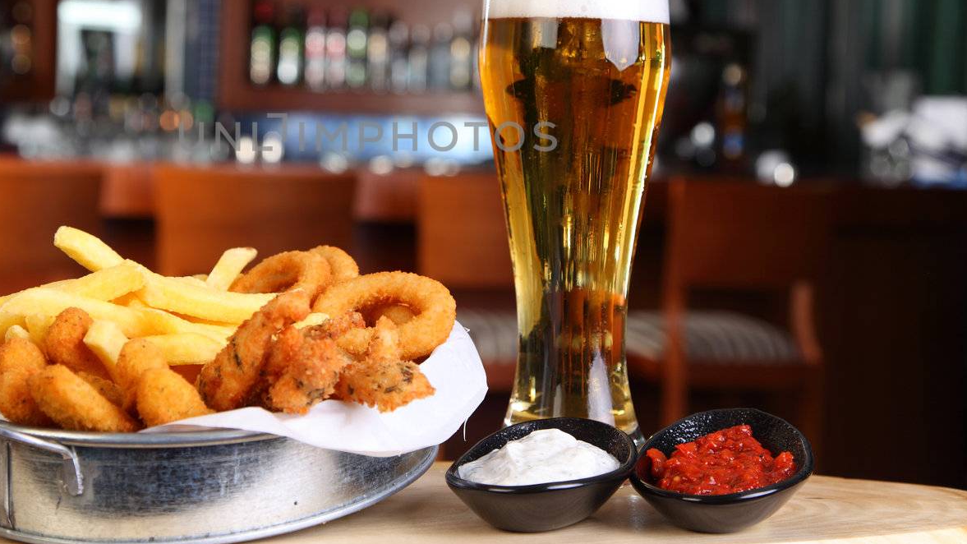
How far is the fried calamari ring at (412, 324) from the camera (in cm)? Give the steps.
Opposite edges: (332, 285), (442, 343)
Actual size ≈ 8.0 cm
Size in pixels = sqrt((442 - 332)^2 + (343 - 285)^2) = 124 px
Focal length ≈ 1340 px
Depth = focal length * actual size / size in pixels = 1340 * 8.0 / 124 = 86.5 cm
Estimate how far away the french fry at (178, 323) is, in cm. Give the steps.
Opposite edges: (126, 305), (230, 336)
Actual size ≈ 7.1 cm
Size in pixels = sqrt((230 - 126)^2 + (336 - 305)^2) = 109 px
Depth = focal length * actual size / size in pixels = 1340 * 7.1 / 109 = 87.3 cm
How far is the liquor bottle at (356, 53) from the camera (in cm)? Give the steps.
Opposite edges: (358, 10), (355, 87)
Actual size ≈ 33.8 cm
Size in pixels = sqrt((358 - 355)^2 + (87 - 10)^2) = 77 px
Depth = focal length * actual size / size in pixels = 1340 * 33.8 / 77 = 588.2 cm
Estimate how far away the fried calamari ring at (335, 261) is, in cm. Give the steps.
Opposite edges: (322, 245), (346, 281)
Actual size ≈ 3.0 cm
Size in pixels = sqrt((346 - 322)^2 + (281 - 245)^2) = 43 px
Depth = focal length * actual size / size in pixels = 1340 * 3.0 / 43 = 93.5 cm
